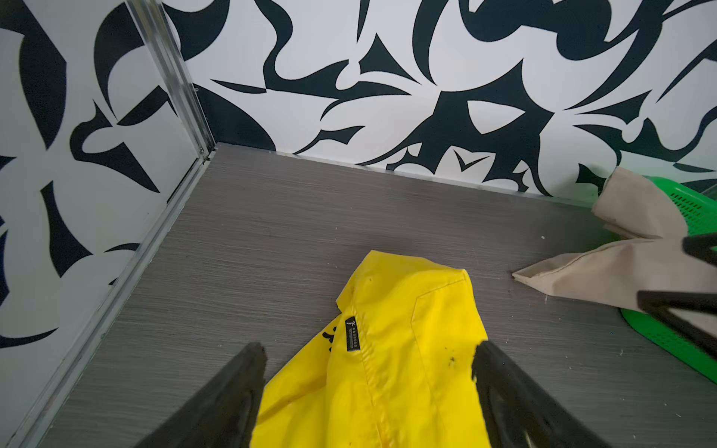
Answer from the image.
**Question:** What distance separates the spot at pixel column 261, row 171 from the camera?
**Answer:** 52.1 cm

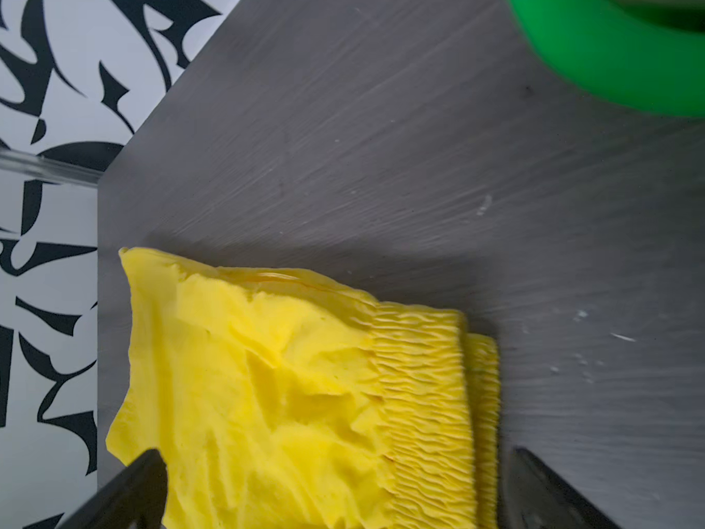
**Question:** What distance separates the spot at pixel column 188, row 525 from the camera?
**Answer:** 35.3 cm

